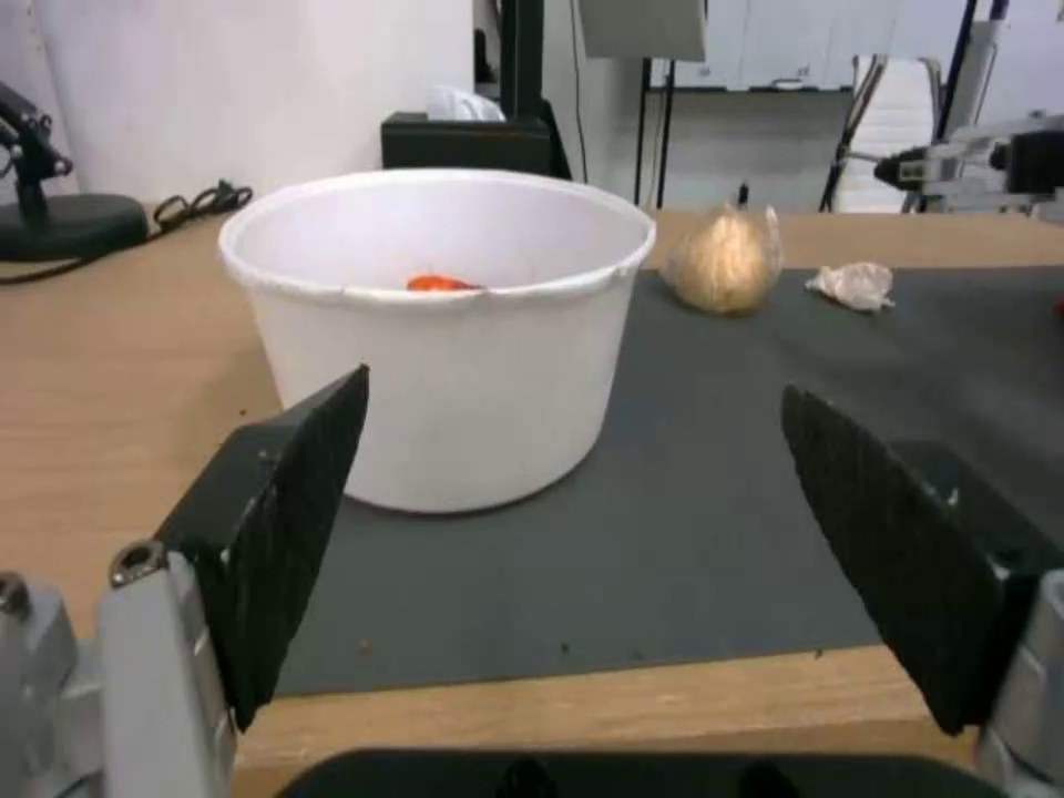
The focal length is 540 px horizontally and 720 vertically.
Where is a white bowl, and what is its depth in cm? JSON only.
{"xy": [493, 378], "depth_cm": 22.7}
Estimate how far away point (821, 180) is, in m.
3.07
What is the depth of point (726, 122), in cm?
290.3
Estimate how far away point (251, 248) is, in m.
0.28
